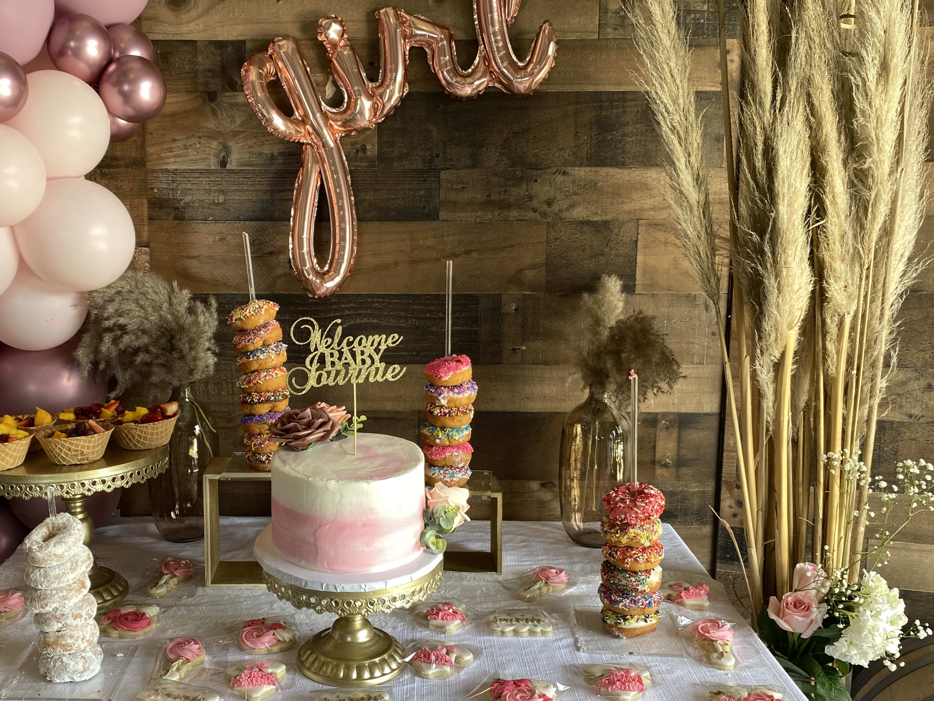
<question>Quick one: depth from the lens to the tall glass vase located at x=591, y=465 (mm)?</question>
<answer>The camera is 1737 millimetres from the tall glass vase located at x=591, y=465.</answer>
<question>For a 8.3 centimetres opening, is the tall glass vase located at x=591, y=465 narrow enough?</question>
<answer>no</answer>
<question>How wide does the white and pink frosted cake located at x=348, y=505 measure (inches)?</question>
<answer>Best guess: 7.6 inches.</answer>
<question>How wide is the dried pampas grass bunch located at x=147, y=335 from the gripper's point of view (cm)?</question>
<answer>Roughly 21.0 centimetres.</answer>
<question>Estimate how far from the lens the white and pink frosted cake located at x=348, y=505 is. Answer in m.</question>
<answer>I'd estimate 1.335 metres.</answer>
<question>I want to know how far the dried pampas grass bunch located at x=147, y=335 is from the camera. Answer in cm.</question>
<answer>168.7 centimetres or so.</answer>
